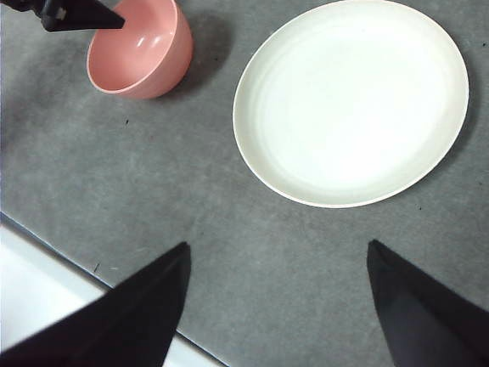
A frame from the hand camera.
Edge to edge, the white plate spans 201mm.
The segment joining the white plate near x=351, y=98 and the bowl near x=138, y=60 has a length of 253mm.
Comparing the white plate and the bowl near x=138, y=60, the smaller distance from the camera belongs to the white plate.
